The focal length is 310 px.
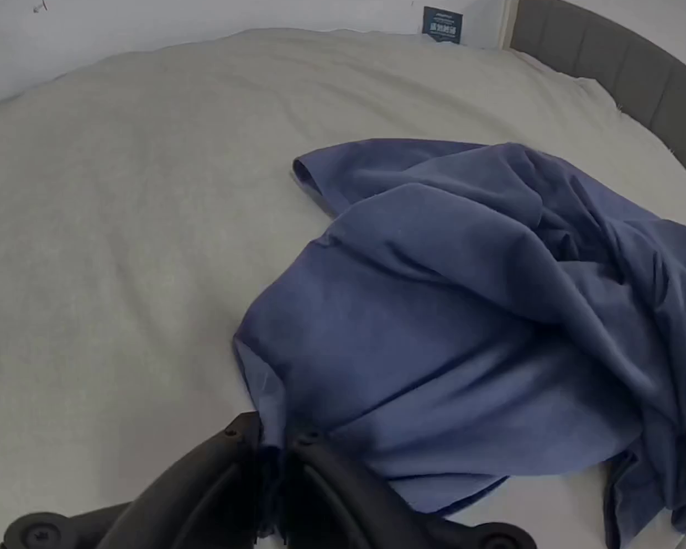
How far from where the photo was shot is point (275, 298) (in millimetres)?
136

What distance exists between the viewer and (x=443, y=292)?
0.467 ft

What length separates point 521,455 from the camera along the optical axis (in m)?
0.098

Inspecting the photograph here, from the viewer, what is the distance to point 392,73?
39.1cm

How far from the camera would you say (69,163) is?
197 mm

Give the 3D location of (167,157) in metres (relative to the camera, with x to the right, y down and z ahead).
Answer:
(-0.130, -0.093, 0.204)

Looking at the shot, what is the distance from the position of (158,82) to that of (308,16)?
0.662m

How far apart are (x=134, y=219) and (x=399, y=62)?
49.1 cm

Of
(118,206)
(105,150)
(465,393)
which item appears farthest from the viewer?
(105,150)

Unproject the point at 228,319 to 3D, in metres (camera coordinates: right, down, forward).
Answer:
(-0.049, 0.020, 0.129)

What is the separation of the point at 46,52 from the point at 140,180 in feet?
3.108

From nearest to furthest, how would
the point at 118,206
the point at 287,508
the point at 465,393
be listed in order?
the point at 287,508, the point at 465,393, the point at 118,206

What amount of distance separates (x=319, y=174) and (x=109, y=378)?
0.155 metres

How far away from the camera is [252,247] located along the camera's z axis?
0.511 ft

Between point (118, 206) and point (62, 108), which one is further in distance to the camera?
point (62, 108)

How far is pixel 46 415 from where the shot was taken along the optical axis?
0.272 feet

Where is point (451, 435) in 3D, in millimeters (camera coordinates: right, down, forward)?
(44, 60, 107)

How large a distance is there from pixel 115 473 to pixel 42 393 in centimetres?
5.5

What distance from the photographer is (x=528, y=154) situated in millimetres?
197

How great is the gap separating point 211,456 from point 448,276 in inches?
4.59

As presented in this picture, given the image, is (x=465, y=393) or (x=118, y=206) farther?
(x=118, y=206)

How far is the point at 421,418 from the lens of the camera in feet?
0.363

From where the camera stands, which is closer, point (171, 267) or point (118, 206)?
point (171, 267)
